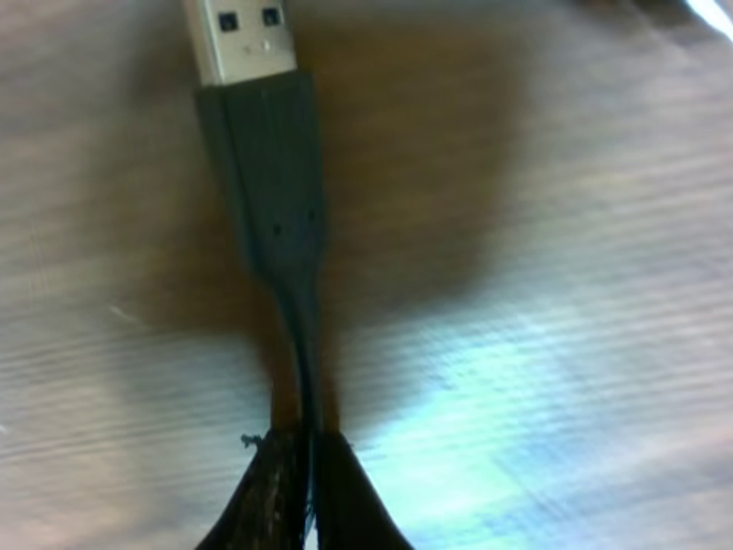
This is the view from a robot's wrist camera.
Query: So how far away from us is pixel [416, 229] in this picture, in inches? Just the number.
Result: 3.1
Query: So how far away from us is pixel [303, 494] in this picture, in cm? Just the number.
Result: 7.3
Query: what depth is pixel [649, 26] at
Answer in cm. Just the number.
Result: 6.8
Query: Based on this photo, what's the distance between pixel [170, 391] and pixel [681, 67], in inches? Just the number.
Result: 3.8
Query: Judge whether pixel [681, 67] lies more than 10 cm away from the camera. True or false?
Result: False.
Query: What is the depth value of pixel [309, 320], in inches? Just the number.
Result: 3.2
